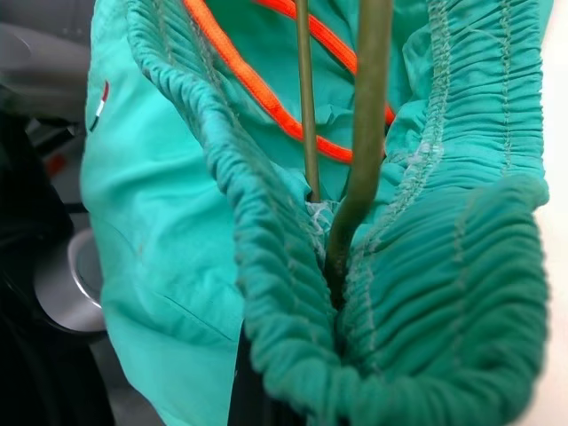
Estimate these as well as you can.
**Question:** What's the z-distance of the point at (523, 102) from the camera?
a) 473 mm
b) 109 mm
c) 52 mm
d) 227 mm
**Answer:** b

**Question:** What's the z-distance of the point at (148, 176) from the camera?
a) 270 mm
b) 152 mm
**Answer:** b

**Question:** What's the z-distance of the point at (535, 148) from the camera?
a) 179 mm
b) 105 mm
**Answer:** b

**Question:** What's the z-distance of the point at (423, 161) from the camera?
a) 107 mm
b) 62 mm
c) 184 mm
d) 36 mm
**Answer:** a

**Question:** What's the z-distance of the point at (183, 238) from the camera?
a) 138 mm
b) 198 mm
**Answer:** a

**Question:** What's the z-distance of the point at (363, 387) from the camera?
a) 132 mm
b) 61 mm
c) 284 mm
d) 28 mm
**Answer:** b

